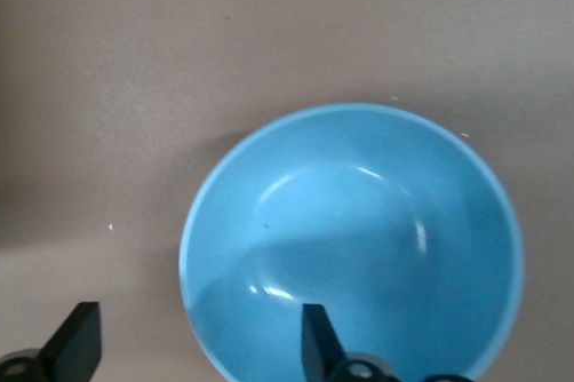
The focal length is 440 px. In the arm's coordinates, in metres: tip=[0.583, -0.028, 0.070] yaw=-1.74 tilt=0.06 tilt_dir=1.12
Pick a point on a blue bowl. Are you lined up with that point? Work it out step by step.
Blue bowl: at (355, 208)
Spot straight below the gripper: (205, 317)
Gap right in the picture ≈ 0.067 m
Gap up in the picture ≈ 0.039 m
Picture right, in the arm's axes = (cos(yaw), sin(yaw)) = (cos(-1.74), sin(-1.74)) = (-0.168, -0.986)
Picture up, in the arm's axes = (-sin(yaw), cos(yaw)) = (0.986, -0.168)
Move = gap right × picture right + gap up × picture up = 0.067 × (-0.168, -0.986) + 0.039 × (0.986, -0.168) = (0.027, -0.073) m
New position = tip + move = (0.583, -0.028) + (0.027, -0.073) = (0.610, -0.101) m
Distance to move = √(0.027² + (-0.073)²) = 0.078 m
Lined up (within 0.02 m)? 0.078 ≥ 0.02, so no
